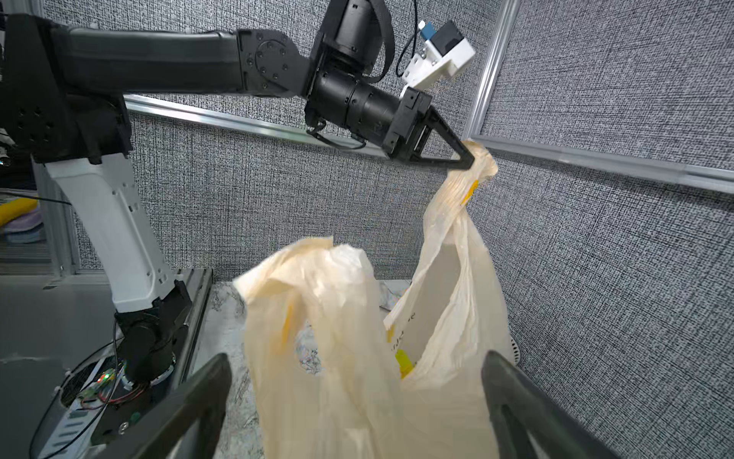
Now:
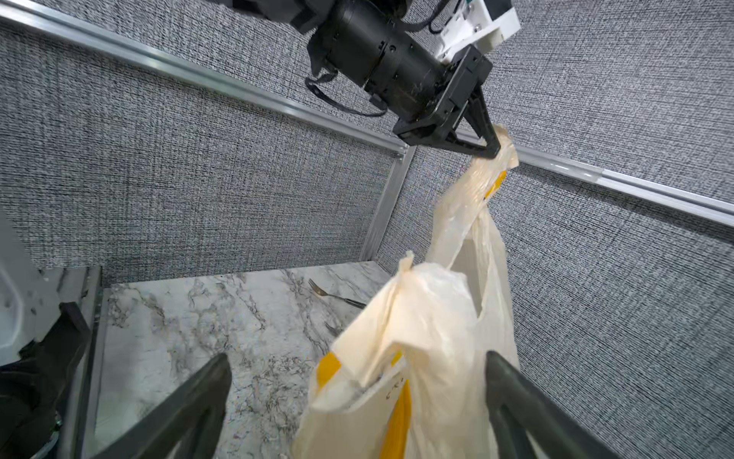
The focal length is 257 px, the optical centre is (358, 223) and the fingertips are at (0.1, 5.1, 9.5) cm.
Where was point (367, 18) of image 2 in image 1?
[336, 83]
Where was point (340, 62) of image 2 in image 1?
[325, 115]
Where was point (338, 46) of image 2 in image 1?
[321, 105]
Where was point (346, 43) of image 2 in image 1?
[325, 102]
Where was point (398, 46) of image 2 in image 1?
[360, 98]
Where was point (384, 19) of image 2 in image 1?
[351, 80]
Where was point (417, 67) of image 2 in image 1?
[377, 109]
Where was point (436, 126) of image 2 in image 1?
[390, 153]
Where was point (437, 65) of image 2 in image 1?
[396, 103]
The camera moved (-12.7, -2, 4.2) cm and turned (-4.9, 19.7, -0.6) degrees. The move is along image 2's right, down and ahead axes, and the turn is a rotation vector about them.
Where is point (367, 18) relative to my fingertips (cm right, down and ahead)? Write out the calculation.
Same point in image 1: (336, 83)
Lens distortion: small
Without the rotation = (336, 83) rotated by (4.9, -19.7, 0.6) degrees = (238, 36)
Parallax in x = 238 - 367 = -129 px
Pixels from centre = 238 - 358 = -120 px
Depth = (focal length * move right - pixels from centre * move ahead) / parallax = (257 * (-12.7) - (-120) * 4.2) / (-129) = (-3263.9 - (-504)) / (-129) = -2759.9 / (-129) = 21.4 cm
Right of the camera ~ 0.8 cm
Down from the camera ~ -15.9 cm
From the fingertips = (right, down, depth) - fingertips = (0.8, -15.9, 21.4) - (0.1, 5.1, 9.5) = (0.7, -21.0, 11.9) cm
Would closing now pinch that exact spot? no
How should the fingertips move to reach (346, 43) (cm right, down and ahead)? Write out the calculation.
Same point in image 1: (325, 102)
Lens distortion: small
Without the rotation = (325, 102) rotated by (4.9, -19.7, 0.6) degrees = (224, 57)
Parallax in x = 224 - 346 = -122 px
Pixels from centre = 224 - 358 = -134 px
Depth = (focal length * move right - pixels from centre * move ahead) / parallax = (257 * (-12.7) - (-134) * 4.2) / (-122) = (-3263.9 - (-562.8)) / (-122) = -2701.1 / (-122) = 22.1 cm
Right of the camera ~ -1.0 cm
Down from the camera ~ -14.5 cm
From the fingertips = (right, down, depth) - fingertips = (-1.0, -14.5, 22.1) - (0.1, 5.1, 9.5) = (-1.1, -19.6, 12.6) cm
Would closing now pinch that exact spot? no
